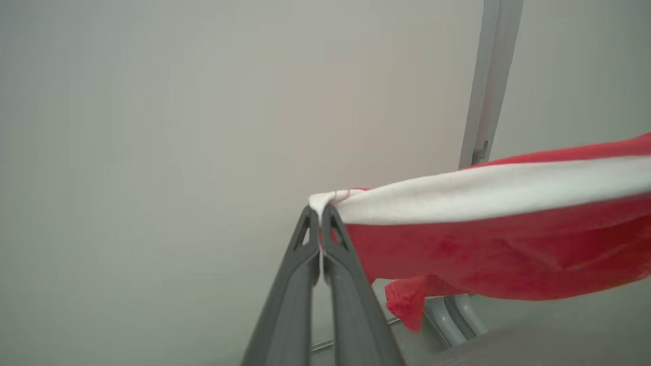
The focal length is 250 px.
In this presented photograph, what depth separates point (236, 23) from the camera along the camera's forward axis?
25.9 cm

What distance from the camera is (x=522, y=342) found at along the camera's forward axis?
0.280m

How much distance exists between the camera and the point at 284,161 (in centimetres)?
35.4

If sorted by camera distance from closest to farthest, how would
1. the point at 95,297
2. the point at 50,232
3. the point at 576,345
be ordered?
the point at 576,345, the point at 50,232, the point at 95,297

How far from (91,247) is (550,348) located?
57.7 centimetres

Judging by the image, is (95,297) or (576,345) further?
(95,297)

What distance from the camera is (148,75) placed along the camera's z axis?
25.4cm

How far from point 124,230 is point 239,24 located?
0.295 m

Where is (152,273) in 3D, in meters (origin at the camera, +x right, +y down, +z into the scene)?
(-0.263, 0.121, 0.369)

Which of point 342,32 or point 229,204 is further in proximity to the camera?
point 229,204

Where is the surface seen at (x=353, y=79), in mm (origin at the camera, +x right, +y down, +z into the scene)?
(34, -151, 330)

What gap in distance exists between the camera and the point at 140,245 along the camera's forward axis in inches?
13.42

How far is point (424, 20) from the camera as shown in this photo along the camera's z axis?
1.064 feet

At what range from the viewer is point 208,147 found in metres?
0.310

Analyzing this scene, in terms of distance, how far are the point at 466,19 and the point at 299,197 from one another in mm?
354

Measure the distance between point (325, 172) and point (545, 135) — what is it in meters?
0.509

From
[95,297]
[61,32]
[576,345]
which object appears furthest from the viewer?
[95,297]

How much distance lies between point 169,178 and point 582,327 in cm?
53.9

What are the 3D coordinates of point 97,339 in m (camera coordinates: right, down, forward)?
(-0.383, 0.246, 0.394)

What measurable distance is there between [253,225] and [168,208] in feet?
0.385

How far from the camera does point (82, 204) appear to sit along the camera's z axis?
0.290m

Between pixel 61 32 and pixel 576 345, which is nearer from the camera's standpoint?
pixel 61 32

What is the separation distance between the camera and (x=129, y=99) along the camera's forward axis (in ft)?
0.848
